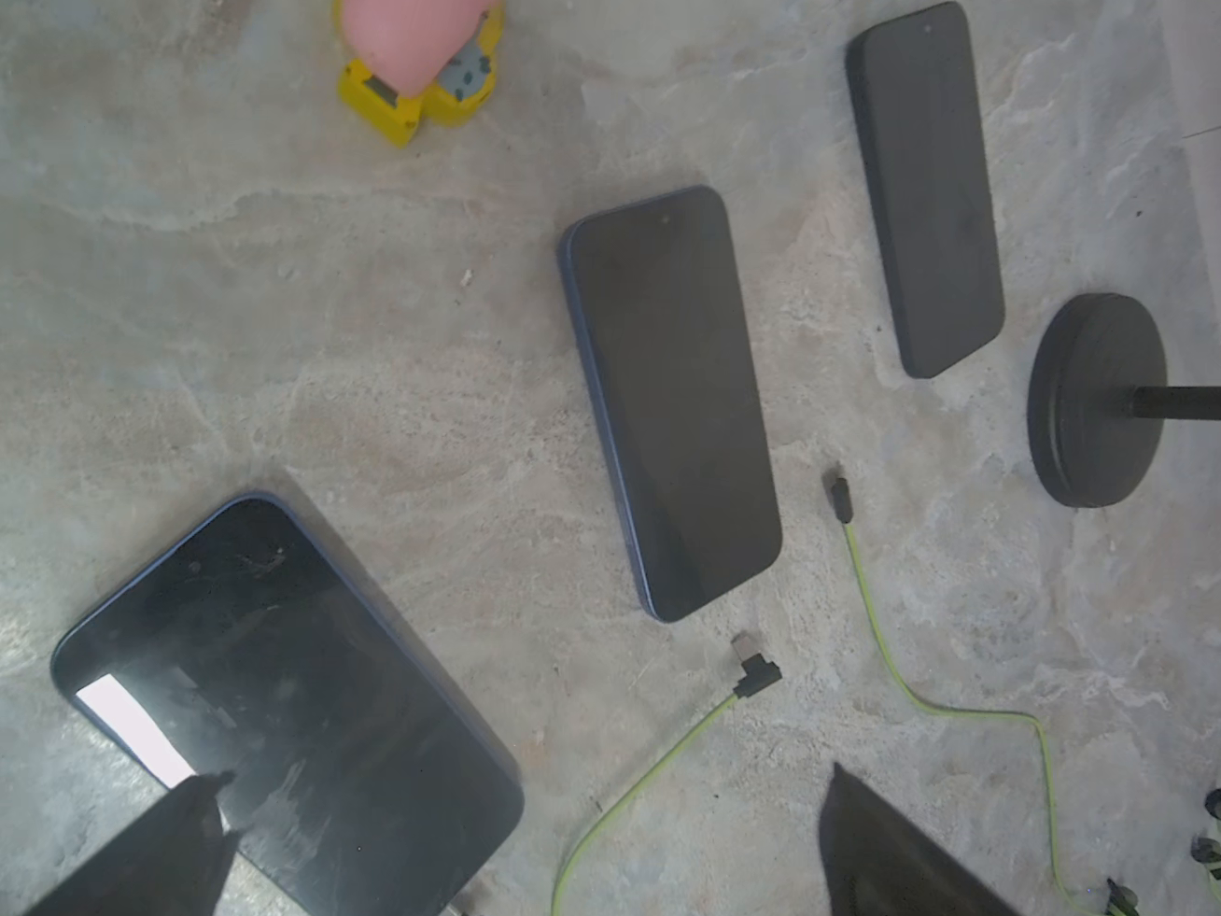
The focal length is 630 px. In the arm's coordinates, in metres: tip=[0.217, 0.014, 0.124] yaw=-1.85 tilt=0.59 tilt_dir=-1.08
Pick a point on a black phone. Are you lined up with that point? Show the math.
Black phone: at (915, 93)
Spot straight below the gripper: (375, 578)
Error right in the picture ≈ 0.238 m
Error up in the picture ≈ 0.175 m
Picture right, in the arm's axes = (cos(yaw), sin(yaw)) = (cos(-1.85), sin(-1.85)) = (-0.276, -0.961)
Picture up, in the arm's axes = (-sin(yaw), cos(yaw)) = (0.961, -0.276)
Move = error right · picture right + error up · picture up = 0.238 · (-0.276, -0.961) + 0.175 · (0.961, -0.276) = (0.102, -0.277) m
Target = tip + move = (0.217, 0.014) + (0.102, -0.277) = (0.319, -0.263) m
Distance to move = √(0.102² + (-0.277)²) = 0.295 m
Lined up (within 0.02 m)? 0.295 ≥ 0.02, so no
